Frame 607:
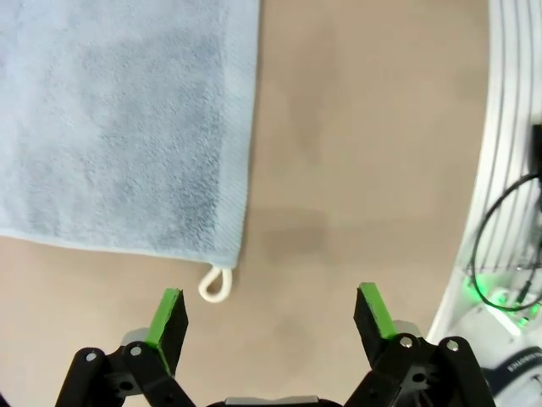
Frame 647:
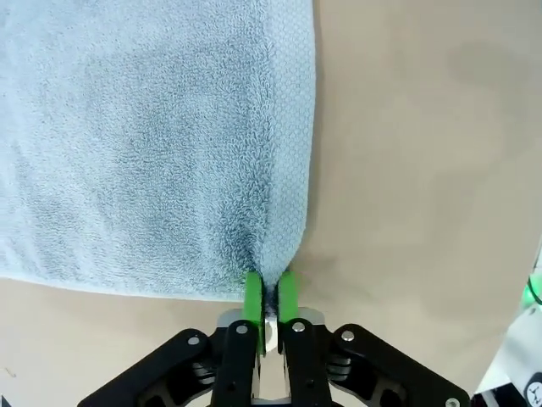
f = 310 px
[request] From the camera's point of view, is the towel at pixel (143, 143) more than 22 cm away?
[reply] No
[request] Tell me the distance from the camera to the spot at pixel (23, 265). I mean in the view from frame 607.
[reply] It's about 20.8 cm away.
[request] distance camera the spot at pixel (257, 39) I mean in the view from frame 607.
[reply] It's about 15.4 cm away.
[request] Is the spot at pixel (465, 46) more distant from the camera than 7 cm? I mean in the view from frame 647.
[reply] Yes
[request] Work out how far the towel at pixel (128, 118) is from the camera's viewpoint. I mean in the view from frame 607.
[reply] Depth: 16.9 cm.
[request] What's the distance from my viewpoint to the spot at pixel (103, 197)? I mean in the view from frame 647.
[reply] Roughly 14.8 cm from the viewpoint.
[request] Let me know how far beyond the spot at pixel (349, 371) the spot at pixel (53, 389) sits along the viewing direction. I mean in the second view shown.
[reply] 13.2 cm farther.
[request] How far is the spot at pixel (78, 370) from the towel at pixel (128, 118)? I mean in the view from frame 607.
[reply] I get 14.3 cm.
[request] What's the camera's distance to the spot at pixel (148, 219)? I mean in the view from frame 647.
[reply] It's roughly 15.1 cm from the lens.
